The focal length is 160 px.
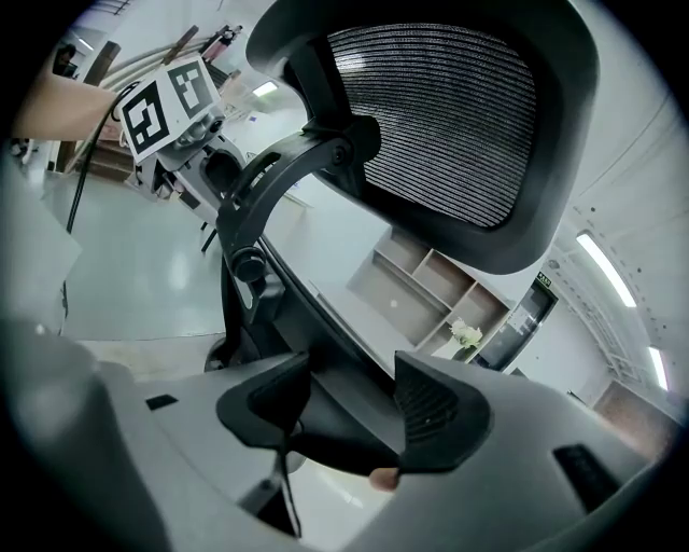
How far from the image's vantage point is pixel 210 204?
0.146 metres

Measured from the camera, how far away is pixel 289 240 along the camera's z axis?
1.440m

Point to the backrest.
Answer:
(453, 118)

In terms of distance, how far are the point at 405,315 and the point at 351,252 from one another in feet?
1.894

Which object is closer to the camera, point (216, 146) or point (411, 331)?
point (216, 146)

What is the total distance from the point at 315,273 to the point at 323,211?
52.6 centimetres

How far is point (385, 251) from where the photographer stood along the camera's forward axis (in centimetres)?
113.8

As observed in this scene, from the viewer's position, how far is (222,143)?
147mm

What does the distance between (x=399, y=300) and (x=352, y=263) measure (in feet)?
1.376

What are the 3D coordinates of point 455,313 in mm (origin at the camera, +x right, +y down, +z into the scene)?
(632, 226, 825)

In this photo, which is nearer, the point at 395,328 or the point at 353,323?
the point at 353,323

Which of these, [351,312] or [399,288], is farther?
[399,288]

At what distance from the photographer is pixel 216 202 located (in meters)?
0.152

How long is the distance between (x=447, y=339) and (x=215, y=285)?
1.530 meters

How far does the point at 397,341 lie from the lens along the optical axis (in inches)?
35.88

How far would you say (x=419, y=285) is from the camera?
1.002 metres

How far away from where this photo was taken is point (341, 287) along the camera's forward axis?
1134 mm

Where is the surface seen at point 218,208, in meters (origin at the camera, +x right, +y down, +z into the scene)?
(-0.149, -0.076, 0.153)
